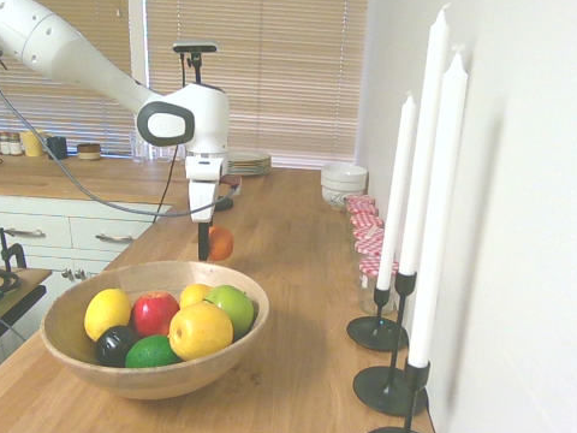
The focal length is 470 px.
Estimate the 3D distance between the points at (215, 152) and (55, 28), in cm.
34.6
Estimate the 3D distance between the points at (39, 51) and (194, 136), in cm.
29.8
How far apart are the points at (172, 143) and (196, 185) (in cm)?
9.6
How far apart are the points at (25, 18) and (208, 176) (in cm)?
40.6
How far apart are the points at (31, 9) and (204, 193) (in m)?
0.431
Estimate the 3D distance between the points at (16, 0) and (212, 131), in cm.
39.3
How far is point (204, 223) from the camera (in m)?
0.941
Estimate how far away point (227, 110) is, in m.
0.913
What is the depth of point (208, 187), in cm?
88.0
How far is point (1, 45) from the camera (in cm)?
82.2
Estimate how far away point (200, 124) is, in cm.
89.2
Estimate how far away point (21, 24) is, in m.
0.798
